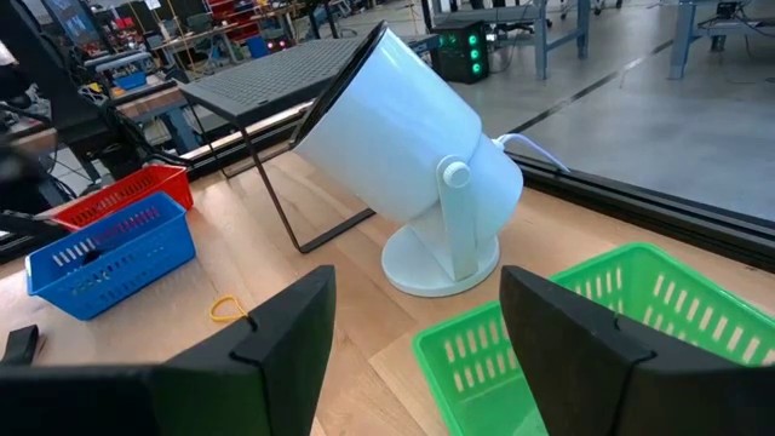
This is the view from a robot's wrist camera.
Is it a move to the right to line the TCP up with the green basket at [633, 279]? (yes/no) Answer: Yes
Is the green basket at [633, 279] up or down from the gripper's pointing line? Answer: Shift down.
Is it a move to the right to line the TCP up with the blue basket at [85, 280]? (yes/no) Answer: No
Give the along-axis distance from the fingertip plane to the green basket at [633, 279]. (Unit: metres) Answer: Roughly 0.11 metres ahead of the tips.
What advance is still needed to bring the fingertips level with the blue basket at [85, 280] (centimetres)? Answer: 24 centimetres forward.
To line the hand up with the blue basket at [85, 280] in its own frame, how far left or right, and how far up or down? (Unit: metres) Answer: Move the gripper 0.30 metres left and 0.14 metres down.
